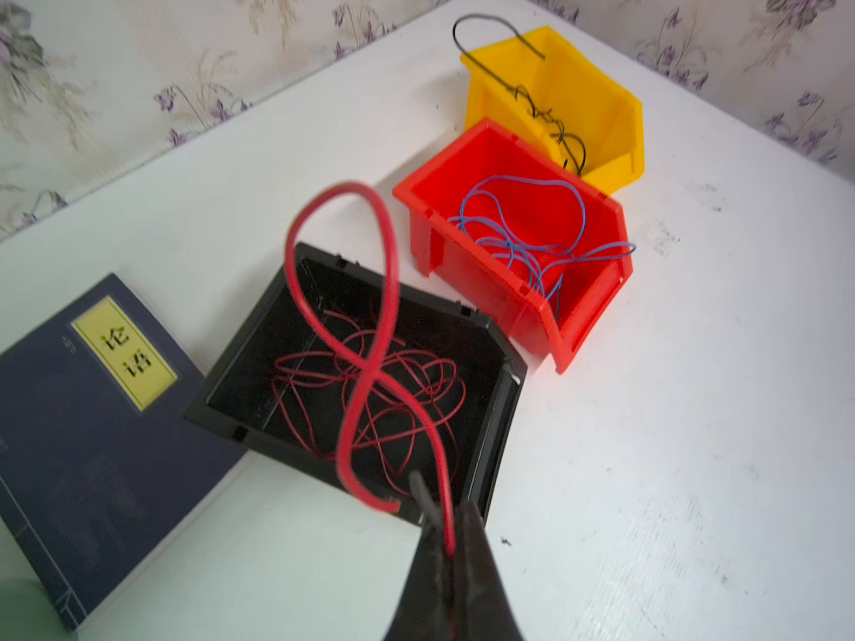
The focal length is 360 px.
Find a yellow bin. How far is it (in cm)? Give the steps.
Pixel: (597, 109)
Edges: (460, 56), (643, 140)
Size in the image = √((643 - 460)² + (140 - 56)²) = 201 px
Physical size ≈ 19.6 cm
Distance = focal length · physical size / size in the image = 360 · 19.6 / 201 = 35.1 cm
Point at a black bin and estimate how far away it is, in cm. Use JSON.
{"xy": [464, 332], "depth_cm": 24.8}
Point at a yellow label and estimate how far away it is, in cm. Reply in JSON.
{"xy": [126, 352], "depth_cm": 27.0}
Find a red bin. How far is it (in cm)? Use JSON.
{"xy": [489, 152], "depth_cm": 33.1}
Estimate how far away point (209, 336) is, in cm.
29.2
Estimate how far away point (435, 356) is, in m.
0.297
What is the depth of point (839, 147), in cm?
51.4
